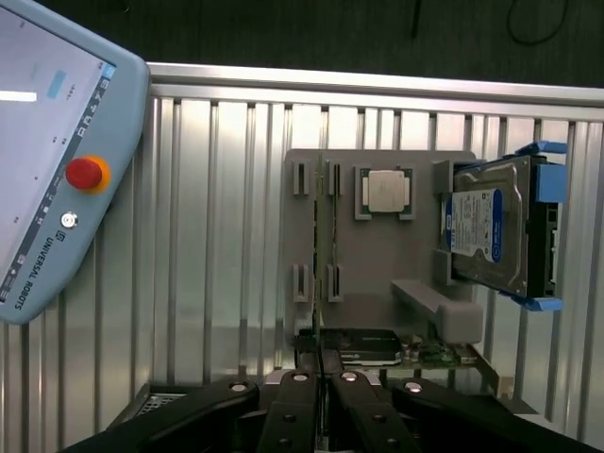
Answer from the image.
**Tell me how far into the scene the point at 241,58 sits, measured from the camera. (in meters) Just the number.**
1.22

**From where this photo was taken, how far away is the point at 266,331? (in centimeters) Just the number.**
41

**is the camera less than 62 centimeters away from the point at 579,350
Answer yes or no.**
yes

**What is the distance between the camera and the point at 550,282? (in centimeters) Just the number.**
26

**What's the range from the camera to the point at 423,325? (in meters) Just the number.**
0.41

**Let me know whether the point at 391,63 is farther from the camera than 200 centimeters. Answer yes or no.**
no

